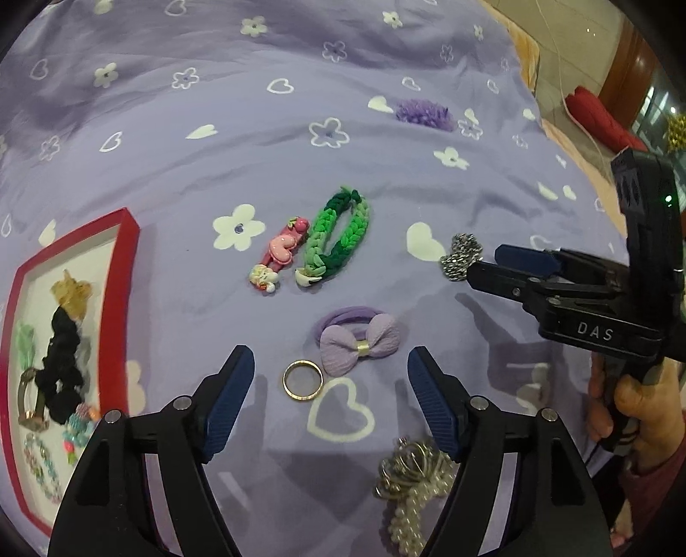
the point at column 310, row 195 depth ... 0.21 metres
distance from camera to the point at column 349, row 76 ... 0.32 metres
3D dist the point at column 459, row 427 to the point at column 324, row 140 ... 0.27 metres
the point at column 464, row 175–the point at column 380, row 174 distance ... 0.10 metres
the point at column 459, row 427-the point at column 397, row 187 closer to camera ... the point at column 459, row 427
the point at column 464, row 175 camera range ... 0.25 metres
